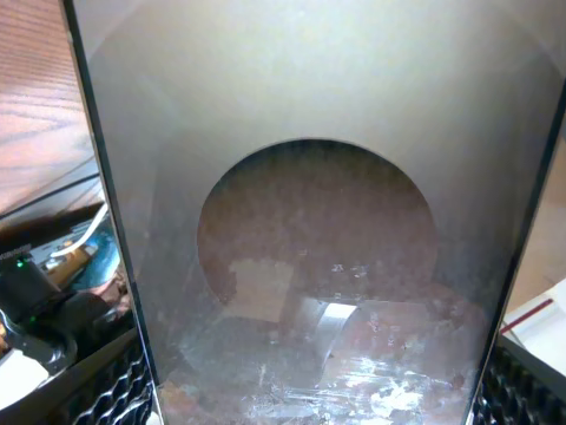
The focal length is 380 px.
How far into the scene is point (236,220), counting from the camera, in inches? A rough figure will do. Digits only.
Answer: 3
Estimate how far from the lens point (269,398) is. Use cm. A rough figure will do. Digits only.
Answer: 9
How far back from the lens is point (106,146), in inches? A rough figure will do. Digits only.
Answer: 3
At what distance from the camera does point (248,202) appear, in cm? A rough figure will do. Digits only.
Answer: 7
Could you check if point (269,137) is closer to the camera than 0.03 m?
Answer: No
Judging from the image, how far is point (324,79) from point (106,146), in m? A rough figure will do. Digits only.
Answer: 0.04
